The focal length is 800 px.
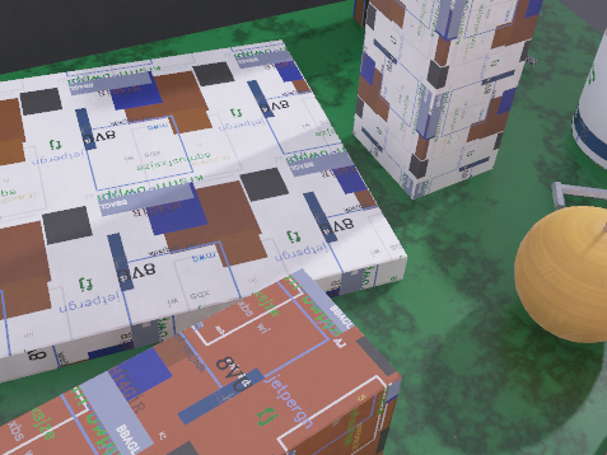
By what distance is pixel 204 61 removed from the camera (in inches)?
21.54

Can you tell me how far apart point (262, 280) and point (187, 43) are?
9.91 inches

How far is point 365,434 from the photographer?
34.0cm

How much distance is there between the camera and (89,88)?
20.48 inches

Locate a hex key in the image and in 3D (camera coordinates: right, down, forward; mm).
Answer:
[588,193], at (181, -21, 501)

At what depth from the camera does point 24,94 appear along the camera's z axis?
512 mm

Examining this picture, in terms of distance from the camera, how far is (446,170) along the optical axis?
1.611 ft

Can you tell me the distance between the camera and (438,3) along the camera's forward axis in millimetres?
404

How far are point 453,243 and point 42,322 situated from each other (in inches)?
9.17

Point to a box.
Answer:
(131, 207)

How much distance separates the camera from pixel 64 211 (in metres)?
0.445

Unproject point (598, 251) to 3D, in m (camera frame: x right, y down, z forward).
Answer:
(0.144, 0.012, 0.384)

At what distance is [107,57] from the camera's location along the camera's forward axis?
0.579 meters

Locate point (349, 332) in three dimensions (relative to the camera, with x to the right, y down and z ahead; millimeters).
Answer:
(19, 44, 337)
